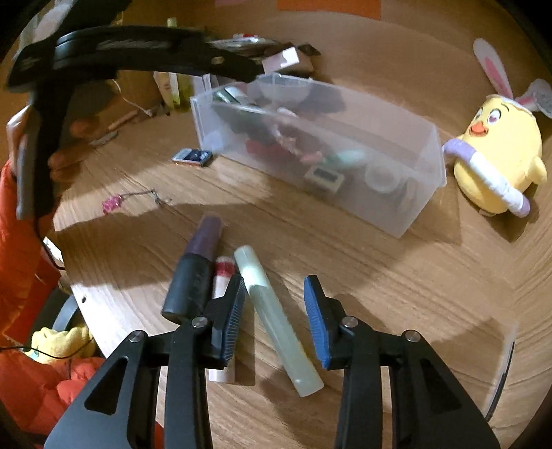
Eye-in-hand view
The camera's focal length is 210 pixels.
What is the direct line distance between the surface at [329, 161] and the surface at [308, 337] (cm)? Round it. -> 13cm
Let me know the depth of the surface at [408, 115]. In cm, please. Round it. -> 21cm
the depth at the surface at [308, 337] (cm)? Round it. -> 12cm
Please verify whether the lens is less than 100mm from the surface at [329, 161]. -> no
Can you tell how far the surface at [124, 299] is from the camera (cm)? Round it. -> 13cm
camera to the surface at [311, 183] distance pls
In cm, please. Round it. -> 20cm
